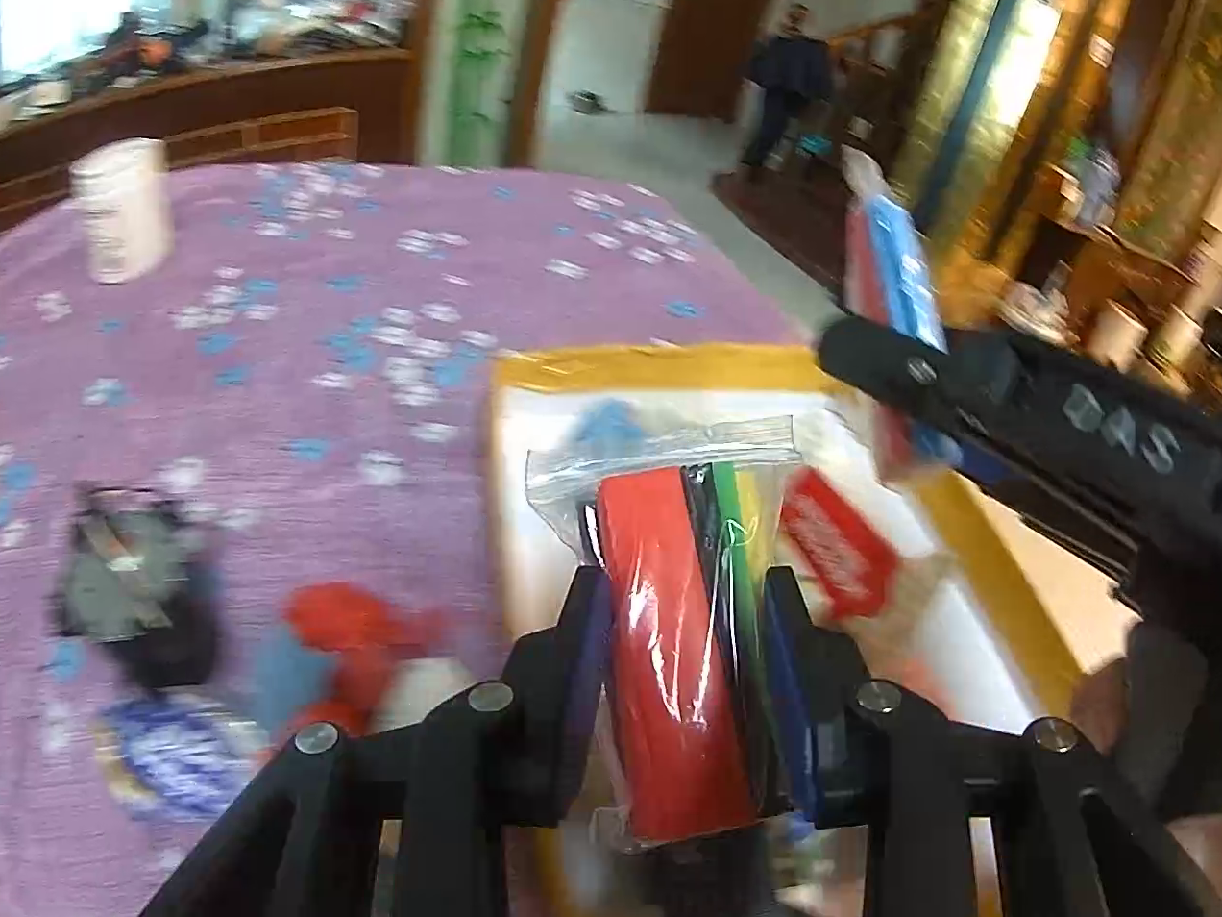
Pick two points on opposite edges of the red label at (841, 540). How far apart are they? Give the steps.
Real span ≈ 3.1 cm
Opposite edges: (806, 561), (868, 525)
Span in the image = √((868 - 806)² + (561 - 525)²) = 72 px
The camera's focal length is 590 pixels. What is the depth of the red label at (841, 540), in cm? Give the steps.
Depth = focal length × real span / span in the image = 590 × 3.1 / 72 = 25.4 cm
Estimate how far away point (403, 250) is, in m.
0.447
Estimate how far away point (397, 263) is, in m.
0.429
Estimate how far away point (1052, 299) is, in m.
2.034
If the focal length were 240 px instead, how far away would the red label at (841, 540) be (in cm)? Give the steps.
Depth = focal length × real span / span in the image = 240 × 3.1 / 72 = 10.3 cm
